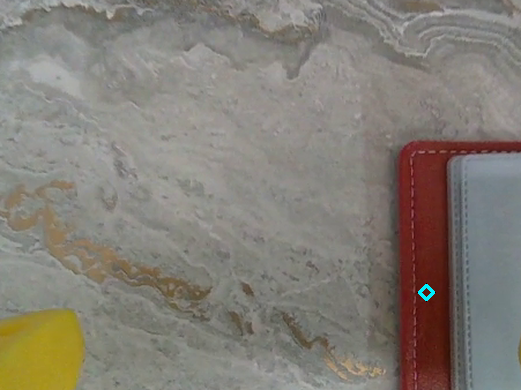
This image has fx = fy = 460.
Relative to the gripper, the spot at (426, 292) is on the right.
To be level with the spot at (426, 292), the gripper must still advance 3 centimetres.
